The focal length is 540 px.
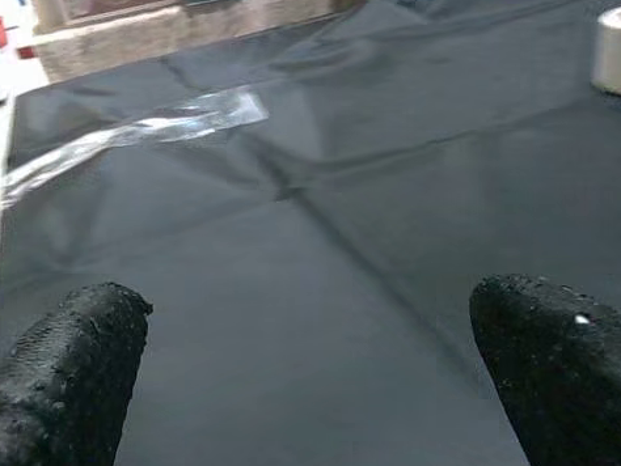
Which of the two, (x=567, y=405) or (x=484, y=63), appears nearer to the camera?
(x=567, y=405)

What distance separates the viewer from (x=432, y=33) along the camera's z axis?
1.429 ft

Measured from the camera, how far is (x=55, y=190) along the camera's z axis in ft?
0.95

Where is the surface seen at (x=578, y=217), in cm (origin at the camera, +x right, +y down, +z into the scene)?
(9.9, -0.5, 20.7)

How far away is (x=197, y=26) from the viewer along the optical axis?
0.87 m

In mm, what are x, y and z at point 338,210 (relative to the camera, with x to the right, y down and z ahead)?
(12, -9, 232)

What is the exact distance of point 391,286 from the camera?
18.7cm

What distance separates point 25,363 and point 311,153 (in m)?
0.23

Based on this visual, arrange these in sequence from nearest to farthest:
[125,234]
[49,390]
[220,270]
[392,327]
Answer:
1. [49,390]
2. [392,327]
3. [220,270]
4. [125,234]

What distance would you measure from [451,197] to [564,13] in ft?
0.94

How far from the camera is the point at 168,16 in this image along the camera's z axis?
0.85 m

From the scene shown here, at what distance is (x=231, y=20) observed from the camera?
88.6 cm

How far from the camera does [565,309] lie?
0.258ft

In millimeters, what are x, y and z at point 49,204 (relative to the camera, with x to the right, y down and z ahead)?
(-138, -15, 275)

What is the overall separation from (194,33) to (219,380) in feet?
2.68

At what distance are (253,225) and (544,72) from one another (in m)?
0.21

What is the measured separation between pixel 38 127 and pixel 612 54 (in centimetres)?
38.0

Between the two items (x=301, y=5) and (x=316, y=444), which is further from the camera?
(x=301, y=5)

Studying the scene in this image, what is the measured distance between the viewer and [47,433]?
0.06 metres

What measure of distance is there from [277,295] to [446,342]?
0.06 m

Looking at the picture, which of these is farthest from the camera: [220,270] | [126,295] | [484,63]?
[484,63]

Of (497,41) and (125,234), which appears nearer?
(125,234)

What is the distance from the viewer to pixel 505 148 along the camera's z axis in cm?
25.8
